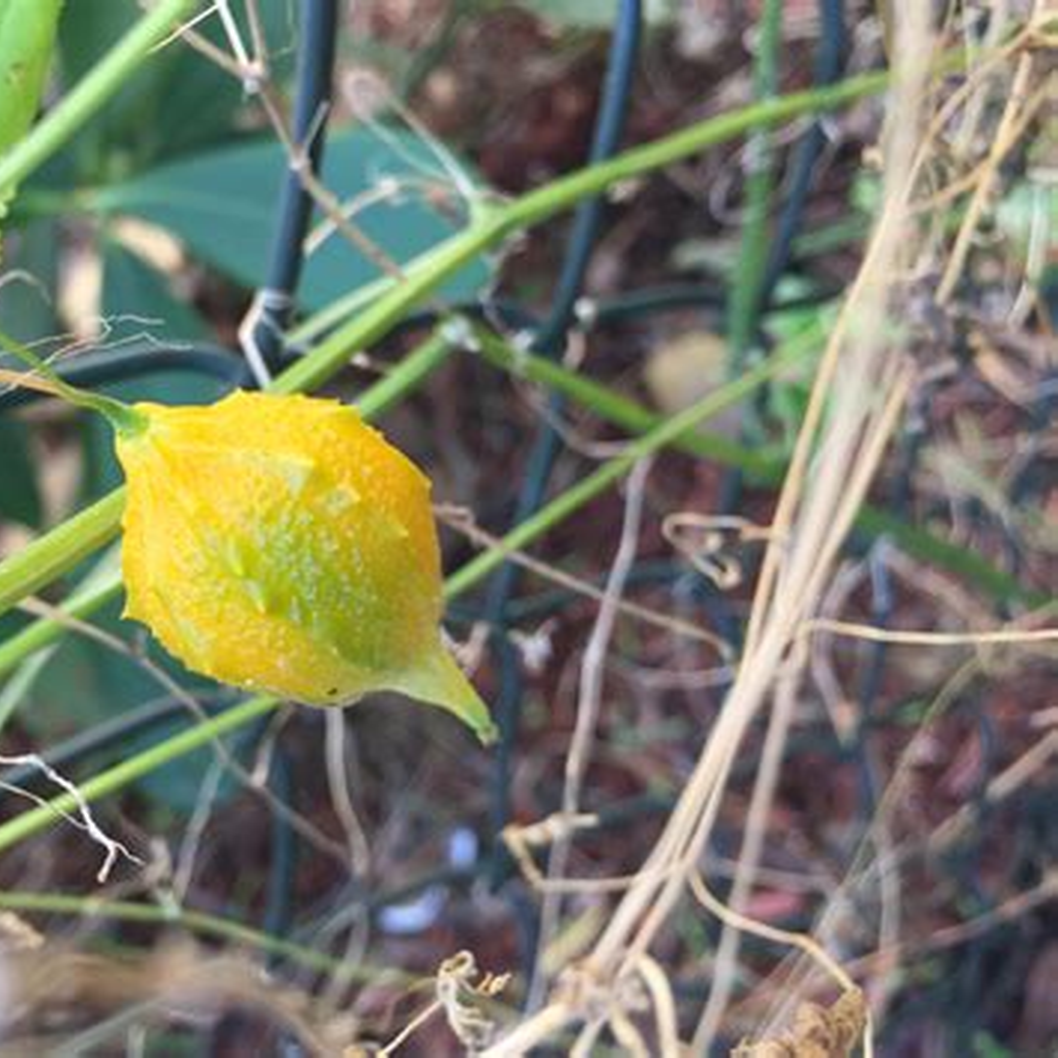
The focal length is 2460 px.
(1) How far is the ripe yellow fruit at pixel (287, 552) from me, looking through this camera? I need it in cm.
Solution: The z-distance from the camera to the ripe yellow fruit at pixel (287, 552) is 32.8 centimetres.
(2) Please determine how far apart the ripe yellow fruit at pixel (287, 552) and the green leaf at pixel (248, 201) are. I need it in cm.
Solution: Measured point to point, the ripe yellow fruit at pixel (287, 552) and the green leaf at pixel (248, 201) are 22.1 centimetres apart.
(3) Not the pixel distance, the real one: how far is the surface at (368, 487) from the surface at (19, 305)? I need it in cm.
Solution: The 3D distance between the surface at (368, 487) and the surface at (19, 305) comes to 26.1 centimetres.
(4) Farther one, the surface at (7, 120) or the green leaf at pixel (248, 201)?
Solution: In this photo, of the surface at (7, 120) and the green leaf at pixel (248, 201), the more distant one is the green leaf at pixel (248, 201).
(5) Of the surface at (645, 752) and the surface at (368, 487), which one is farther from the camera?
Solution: Seen from the camera, of the surface at (368, 487) and the surface at (645, 752) the further one is the surface at (645, 752).
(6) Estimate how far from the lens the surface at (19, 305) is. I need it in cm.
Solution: From the viewpoint of this photo, the surface at (19, 305) is 57.4 centimetres away.
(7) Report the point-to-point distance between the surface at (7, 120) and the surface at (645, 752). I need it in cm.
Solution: The distance separating the surface at (7, 120) and the surface at (645, 752) is roughly 35.3 centimetres.
